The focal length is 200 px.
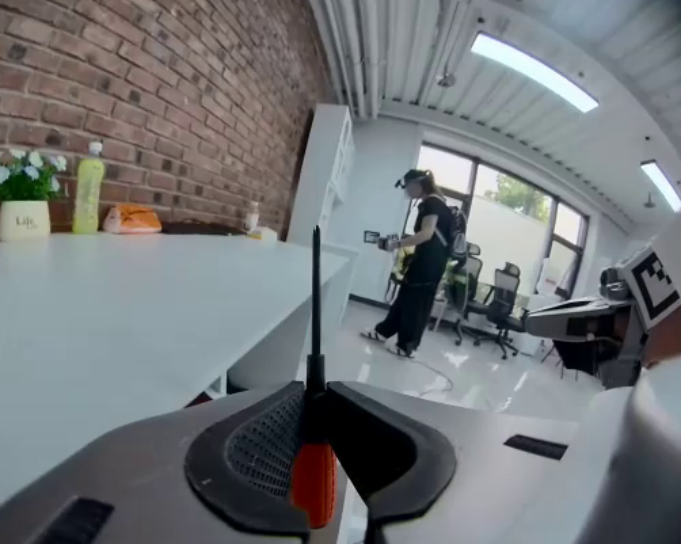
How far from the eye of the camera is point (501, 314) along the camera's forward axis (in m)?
2.35

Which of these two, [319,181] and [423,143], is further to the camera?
[423,143]

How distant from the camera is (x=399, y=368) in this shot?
4.939 feet

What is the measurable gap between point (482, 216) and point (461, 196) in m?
0.46

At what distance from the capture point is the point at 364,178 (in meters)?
2.70

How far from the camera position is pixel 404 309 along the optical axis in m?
1.65

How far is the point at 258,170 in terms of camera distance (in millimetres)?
1087

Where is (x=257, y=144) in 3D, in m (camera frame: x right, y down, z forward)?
(-0.446, -0.723, 0.990)

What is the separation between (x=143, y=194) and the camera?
0.46 metres

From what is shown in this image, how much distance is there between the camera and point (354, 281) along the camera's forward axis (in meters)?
2.94

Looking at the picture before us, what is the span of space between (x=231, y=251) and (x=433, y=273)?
1398 millimetres

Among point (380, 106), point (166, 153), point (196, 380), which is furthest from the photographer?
point (380, 106)

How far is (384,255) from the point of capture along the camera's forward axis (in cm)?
286.3

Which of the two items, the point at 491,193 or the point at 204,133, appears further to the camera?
the point at 491,193

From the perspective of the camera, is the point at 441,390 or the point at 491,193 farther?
the point at 491,193

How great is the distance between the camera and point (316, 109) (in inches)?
58.22

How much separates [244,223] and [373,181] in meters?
2.18

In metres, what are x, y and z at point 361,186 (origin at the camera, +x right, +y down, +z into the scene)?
(0.300, -1.162, 2.715)

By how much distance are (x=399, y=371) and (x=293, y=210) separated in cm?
151.3

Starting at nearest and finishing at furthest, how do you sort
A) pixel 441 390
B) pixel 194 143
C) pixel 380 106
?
pixel 194 143, pixel 441 390, pixel 380 106

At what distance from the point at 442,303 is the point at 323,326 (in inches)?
65.25

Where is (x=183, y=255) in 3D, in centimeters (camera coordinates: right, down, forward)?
(-32.0, -3.7, 35.1)

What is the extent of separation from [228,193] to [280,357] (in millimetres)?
817
